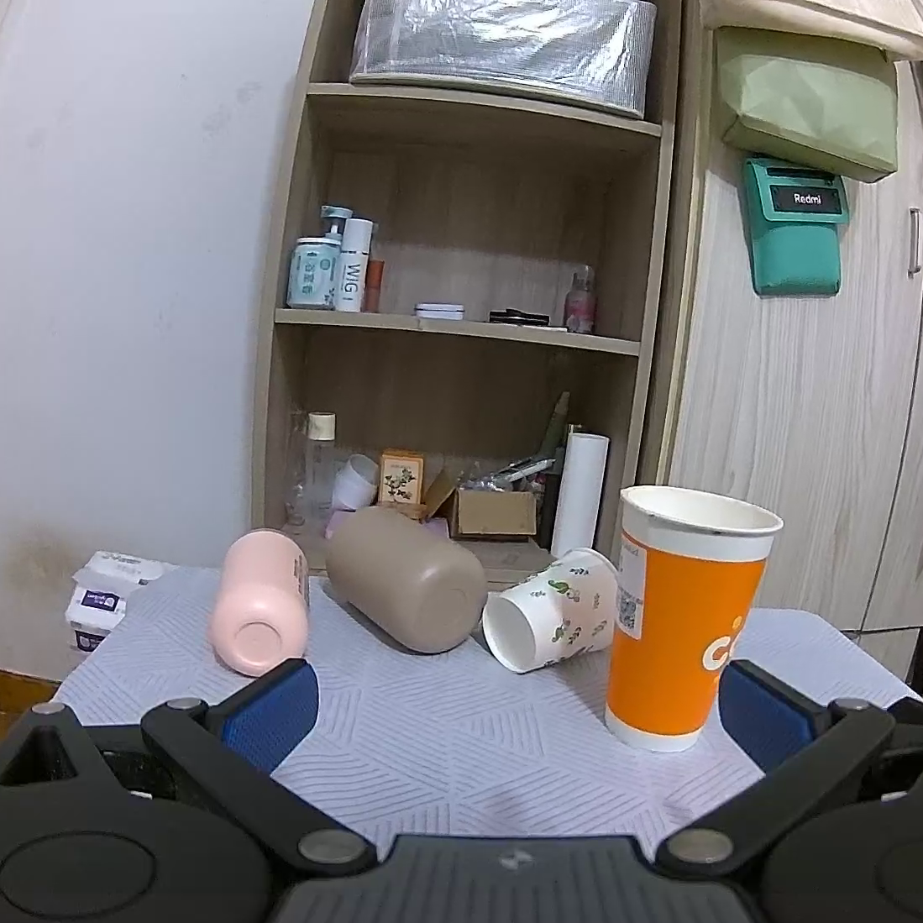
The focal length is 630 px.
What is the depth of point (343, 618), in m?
0.431
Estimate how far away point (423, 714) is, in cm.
33.6
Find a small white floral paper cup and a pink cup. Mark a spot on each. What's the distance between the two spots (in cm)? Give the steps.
Small white floral paper cup: pixel (557, 616), depth ≈ 38.5 cm
Pink cup: pixel (259, 623), depth ≈ 32.5 cm
Offset in the image plane ≈ 16.8 cm
Depth offset = 38.5 − 32.5 = 6.0 cm
Total distance = √(offset in the image plane² + depth offset²) = √(16.8² + 6.0²) = 17.8 cm
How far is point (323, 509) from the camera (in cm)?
91.5
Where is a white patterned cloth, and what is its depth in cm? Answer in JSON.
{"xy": [417, 744], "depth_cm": 31.0}
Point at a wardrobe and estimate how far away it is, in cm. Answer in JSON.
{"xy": [828, 415], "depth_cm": 74.8}
